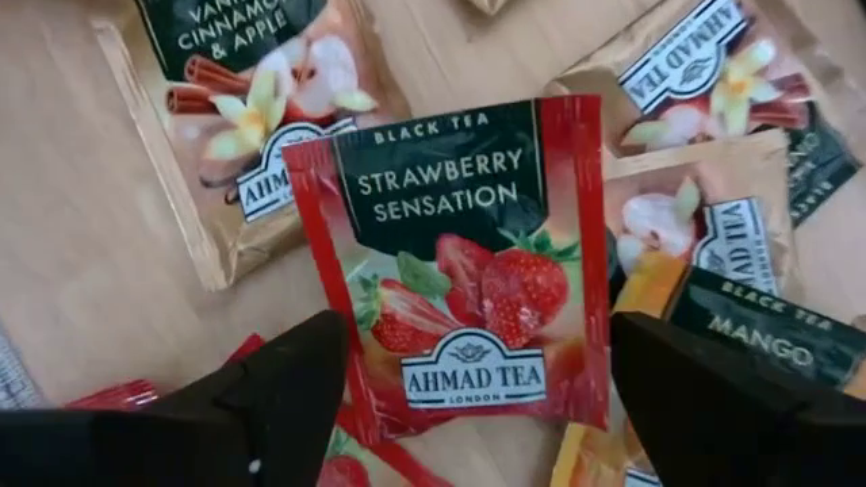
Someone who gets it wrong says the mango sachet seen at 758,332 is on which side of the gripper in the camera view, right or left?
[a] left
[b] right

a

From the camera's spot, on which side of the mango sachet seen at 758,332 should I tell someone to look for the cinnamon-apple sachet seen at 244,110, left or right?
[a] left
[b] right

a

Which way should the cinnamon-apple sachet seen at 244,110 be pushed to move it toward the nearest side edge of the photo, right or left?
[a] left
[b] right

a

